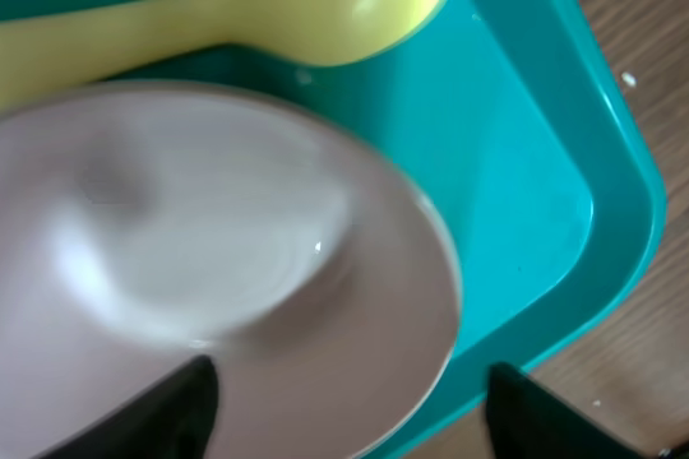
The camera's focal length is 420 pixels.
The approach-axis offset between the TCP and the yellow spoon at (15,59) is 3 cm.
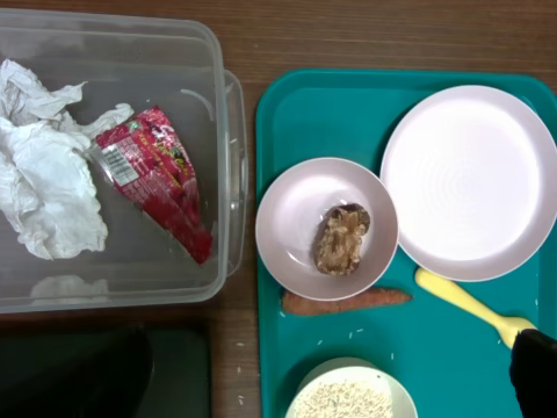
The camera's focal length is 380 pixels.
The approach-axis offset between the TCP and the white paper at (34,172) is 20 cm.
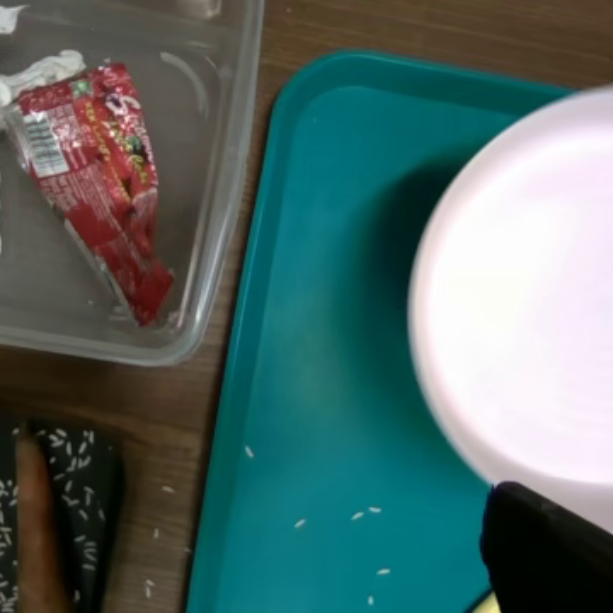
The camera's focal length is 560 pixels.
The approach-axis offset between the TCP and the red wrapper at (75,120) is 23 cm.
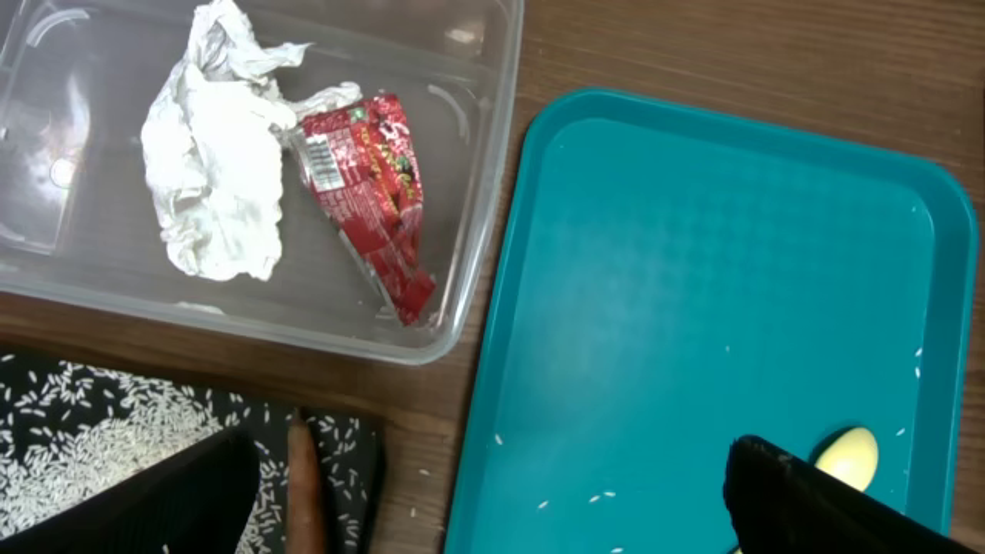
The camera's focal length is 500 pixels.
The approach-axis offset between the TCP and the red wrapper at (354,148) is 23 cm.
